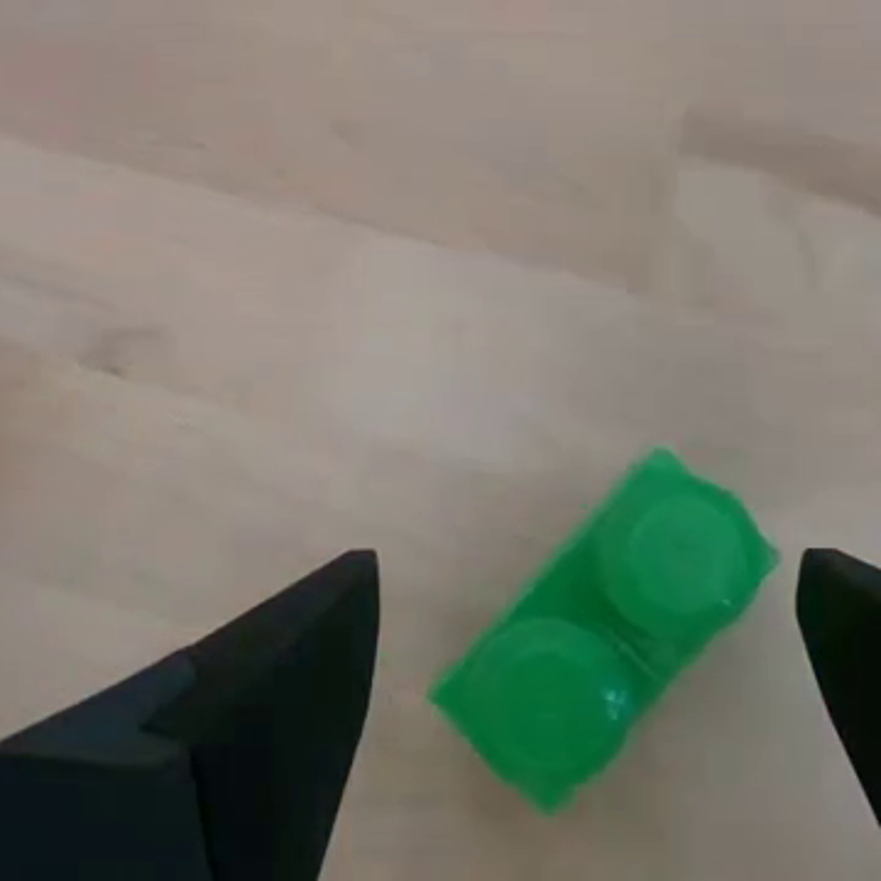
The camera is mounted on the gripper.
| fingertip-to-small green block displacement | 4 mm right, 16 mm down and 11 mm forward. |
